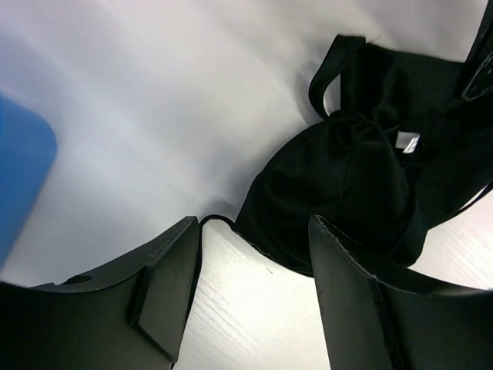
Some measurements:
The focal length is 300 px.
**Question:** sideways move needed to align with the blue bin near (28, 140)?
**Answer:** left 13.6 cm

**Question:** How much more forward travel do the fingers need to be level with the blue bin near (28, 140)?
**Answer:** 5.3 cm

